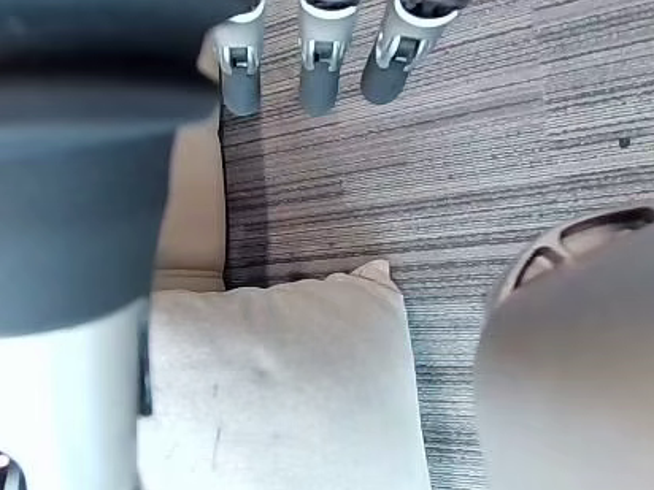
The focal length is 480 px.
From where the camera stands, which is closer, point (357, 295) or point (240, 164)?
point (357, 295)

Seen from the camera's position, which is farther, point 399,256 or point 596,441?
point 399,256

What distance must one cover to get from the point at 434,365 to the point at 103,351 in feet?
1.87

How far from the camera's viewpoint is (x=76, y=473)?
0.06m

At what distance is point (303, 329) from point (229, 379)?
9.5cm

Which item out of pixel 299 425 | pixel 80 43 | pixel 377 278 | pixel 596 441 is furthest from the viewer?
pixel 377 278

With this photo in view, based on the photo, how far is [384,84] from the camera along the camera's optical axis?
0.17 metres

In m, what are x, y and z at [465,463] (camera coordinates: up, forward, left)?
(-0.241, 0.578, -0.150)

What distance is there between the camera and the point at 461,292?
1.923ft

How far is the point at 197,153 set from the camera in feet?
1.82

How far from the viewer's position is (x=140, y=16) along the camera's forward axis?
0.150 feet

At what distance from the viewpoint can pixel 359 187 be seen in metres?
0.63

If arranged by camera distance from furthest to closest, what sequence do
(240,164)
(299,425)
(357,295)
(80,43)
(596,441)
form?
(240,164)
(357,295)
(299,425)
(596,441)
(80,43)

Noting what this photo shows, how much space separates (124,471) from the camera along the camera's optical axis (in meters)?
0.07

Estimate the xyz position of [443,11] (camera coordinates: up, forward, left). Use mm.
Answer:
(62, 129, -31)

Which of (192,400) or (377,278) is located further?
(377,278)

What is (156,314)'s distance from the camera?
0.31 meters

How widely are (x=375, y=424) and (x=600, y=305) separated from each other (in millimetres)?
337

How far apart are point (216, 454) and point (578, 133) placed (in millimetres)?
489

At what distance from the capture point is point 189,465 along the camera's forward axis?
30.9 cm

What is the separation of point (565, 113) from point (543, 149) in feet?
0.15

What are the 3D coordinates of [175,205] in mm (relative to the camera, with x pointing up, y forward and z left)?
(42, 492, 162)

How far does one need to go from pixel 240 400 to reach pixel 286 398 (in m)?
0.04
